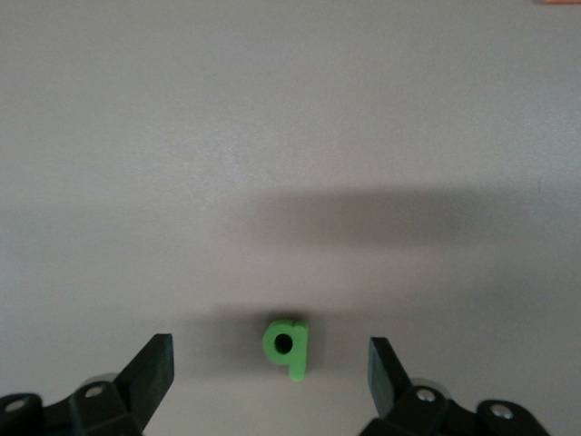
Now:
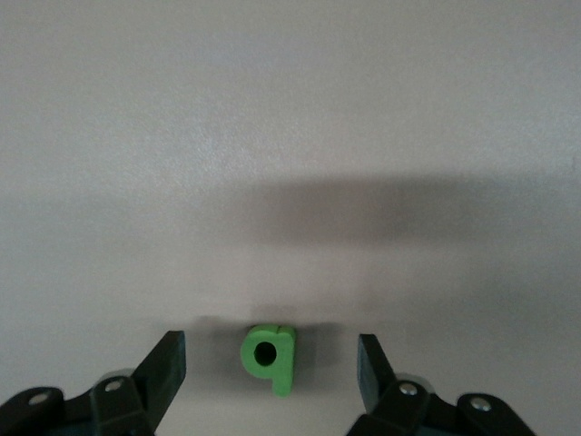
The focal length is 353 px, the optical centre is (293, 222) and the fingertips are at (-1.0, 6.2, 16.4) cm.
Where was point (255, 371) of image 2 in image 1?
[274, 359]
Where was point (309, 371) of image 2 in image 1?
[320, 357]
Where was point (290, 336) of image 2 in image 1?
[304, 328]
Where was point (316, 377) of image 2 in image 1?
[326, 363]
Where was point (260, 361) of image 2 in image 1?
[279, 350]
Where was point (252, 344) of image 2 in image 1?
[272, 336]
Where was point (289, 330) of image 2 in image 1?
[303, 323]
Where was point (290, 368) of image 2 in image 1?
[304, 355]
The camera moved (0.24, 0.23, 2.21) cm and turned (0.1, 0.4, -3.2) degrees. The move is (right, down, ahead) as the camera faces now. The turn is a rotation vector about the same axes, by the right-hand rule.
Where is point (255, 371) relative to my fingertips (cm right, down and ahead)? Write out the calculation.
In image 1: (274, 359)
Lens distortion: small
With the camera's turn undone = (274, 359) rotated by (-0.1, -0.4, 3.2) degrees = (264, 358)
Parallax in y = 358 − 371 = -13 px
Pixels from centre = 358 − 222 = 136 px
Depth = (focal length × move down − pixels from centre × move ahead) ÷ parallax = (353 × 0.23 − 136 × 2.21) ÷ (-13) = (81.19 − 300.56) ÷ (-13) = -219.37 ÷ (-13) = 16.9 cm
Right of the camera = (x − centre x) × depth ÷ focal length = (255 − 293) × 16.9 ÷ 353 = -1.8 cm
Down from the camera = (y − centre y) × depth ÷ focal length = (371 − 222) × 16.9 ÷ 353 = 7.1 cm
Offset = (right, down, depth) − fingertips = (-1.8, 7.1, 16.9) − (-1.0, 6.2, 16.4) = (-0.8, 0.9, 0.5) cm
Would the fingertips close on that exact spot? maybe
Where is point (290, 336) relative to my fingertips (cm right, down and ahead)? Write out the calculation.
In image 1: (304, 328)
Lens distortion: small
With the camera's turn undone = (304, 328) rotated by (-0.1, -0.4, 3.2) degrees = (296, 329)
Parallax in y = 329 − 336 = -7 px, too small to triangulate
Estimated depth ≈ 16.0 cm
Right of the camera = (x − centre x) × depth ÷ focal length = (290 − 293) × 16.0 ÷ 353 = -0.1 cm
Down from the camera = (y − centre y) × depth ÷ focal length = (336 − 222) × 16.0 ÷ 353 = 5.2 cm
Offset = (right, down, depth) − fingertips = (-0.1, 5.2, 16.0) − (-1.0, 6.2, 16.4) = (0.9, -1.0, -0.4) cm
Would the fingertips close on that exact spot? maybe
